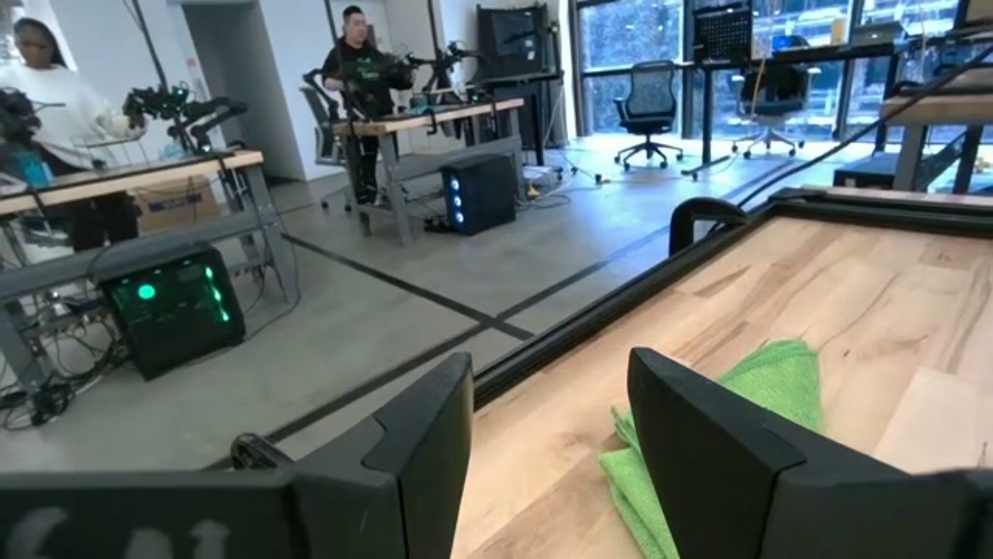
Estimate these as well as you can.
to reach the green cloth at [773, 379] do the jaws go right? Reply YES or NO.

YES

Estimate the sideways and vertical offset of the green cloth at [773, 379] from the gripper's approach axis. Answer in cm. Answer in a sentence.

In the tool frame, pointing the fingers straight at the green cloth at [773, 379] calls for a shift of 16.4 cm right and 11.2 cm down.

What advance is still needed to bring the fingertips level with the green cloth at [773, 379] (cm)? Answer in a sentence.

Along the tool axis, the green cloth at [773, 379] sits beyond the tool tip by 18.5 cm.

